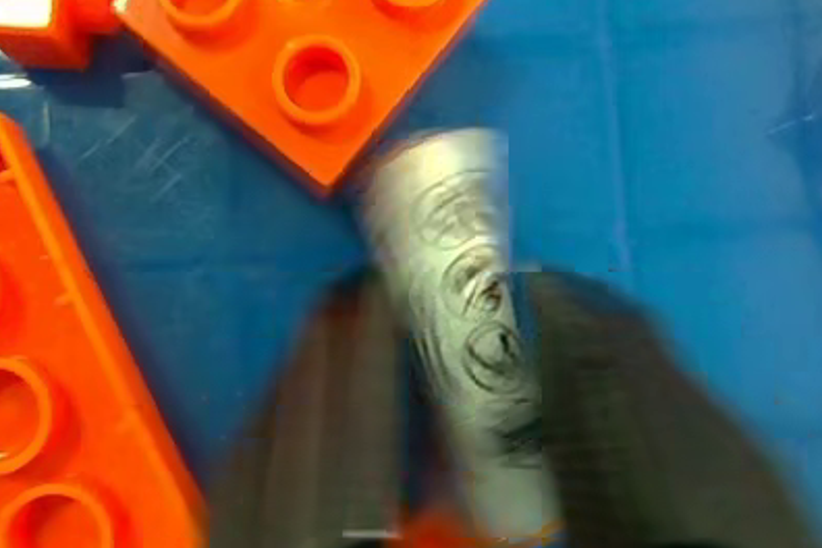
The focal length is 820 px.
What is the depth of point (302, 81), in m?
0.10
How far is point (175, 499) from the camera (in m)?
0.09
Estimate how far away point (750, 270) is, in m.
0.11
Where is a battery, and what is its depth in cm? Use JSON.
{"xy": [461, 320], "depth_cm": 9.0}
